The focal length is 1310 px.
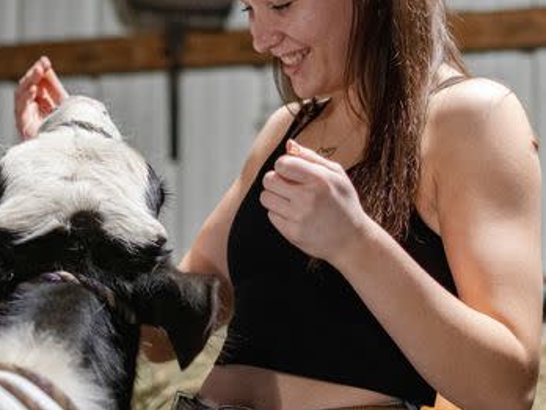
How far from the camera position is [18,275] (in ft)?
5.23

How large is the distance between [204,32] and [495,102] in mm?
4658

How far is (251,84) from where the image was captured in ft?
20.0

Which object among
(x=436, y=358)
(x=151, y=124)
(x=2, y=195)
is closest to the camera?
(x=436, y=358)

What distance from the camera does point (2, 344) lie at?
152cm

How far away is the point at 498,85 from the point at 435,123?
0.31ft

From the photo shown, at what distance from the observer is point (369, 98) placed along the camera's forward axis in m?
1.62

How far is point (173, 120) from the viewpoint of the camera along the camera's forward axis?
6.11 m

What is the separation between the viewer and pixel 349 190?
4.44 feet

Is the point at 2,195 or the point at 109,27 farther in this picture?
the point at 109,27

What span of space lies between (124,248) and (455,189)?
0.42m

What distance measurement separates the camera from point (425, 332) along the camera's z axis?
139cm

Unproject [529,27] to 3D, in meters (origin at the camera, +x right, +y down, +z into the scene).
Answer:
(1.10, -0.76, 5.57)

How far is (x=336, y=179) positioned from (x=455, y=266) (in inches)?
9.6

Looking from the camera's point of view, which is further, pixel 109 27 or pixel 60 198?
pixel 109 27

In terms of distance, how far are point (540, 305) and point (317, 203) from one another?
339mm

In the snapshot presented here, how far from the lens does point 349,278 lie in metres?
1.39

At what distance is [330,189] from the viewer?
1337 millimetres

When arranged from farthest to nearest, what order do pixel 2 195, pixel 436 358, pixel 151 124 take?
1. pixel 151 124
2. pixel 2 195
3. pixel 436 358

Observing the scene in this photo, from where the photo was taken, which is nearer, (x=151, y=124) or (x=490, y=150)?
(x=490, y=150)

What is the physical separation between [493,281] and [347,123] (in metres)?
0.34

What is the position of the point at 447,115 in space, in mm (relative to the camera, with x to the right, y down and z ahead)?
(207, -106, 1549)

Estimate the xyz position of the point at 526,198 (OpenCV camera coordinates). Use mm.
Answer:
(295, -7, 1522)
